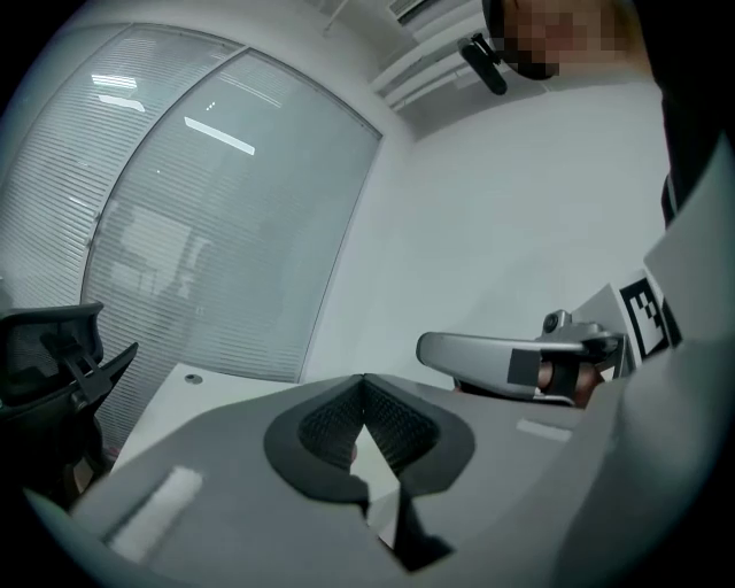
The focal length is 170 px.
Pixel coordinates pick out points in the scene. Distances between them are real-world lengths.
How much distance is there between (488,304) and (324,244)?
740 mm

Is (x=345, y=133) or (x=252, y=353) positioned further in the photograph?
(x=345, y=133)

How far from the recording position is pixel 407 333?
73.1cm

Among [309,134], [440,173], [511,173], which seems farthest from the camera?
[440,173]

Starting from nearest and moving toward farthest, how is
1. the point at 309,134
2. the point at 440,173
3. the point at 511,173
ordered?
the point at 511,173 < the point at 309,134 < the point at 440,173

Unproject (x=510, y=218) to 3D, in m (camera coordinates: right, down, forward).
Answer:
(0.556, -0.282, 0.524)

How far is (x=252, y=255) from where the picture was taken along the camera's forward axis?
616 mm

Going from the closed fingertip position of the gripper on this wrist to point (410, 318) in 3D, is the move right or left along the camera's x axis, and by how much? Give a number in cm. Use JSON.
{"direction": "right", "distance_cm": 18.8}

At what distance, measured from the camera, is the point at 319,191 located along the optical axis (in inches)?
30.05

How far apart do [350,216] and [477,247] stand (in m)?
0.636

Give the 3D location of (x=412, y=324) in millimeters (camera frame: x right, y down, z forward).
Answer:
(202, 140, 724)

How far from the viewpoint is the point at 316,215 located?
77.0 centimetres

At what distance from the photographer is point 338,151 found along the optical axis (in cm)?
79.1

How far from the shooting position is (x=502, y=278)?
50.7 cm

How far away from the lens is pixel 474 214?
646mm

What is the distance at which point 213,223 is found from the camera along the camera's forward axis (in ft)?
1.658

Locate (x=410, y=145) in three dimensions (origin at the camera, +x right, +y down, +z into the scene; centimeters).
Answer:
(36.2, -119.3, 113.6)

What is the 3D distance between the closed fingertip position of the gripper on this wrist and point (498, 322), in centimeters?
56.5

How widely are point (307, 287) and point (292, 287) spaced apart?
7.0cm

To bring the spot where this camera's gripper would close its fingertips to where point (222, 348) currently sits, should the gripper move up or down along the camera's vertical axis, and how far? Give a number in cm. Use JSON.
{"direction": "down", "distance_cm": 17.5}

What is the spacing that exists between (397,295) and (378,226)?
0.447 m

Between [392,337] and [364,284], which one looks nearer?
[392,337]

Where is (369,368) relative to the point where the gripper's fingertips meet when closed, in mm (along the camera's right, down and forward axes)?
(8, 325, 707)

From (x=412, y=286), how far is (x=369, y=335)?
0.339 m

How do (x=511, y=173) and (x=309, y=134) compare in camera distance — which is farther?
(x=309, y=134)

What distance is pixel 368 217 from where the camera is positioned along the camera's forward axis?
0.947 metres

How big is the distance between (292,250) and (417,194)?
0.791m
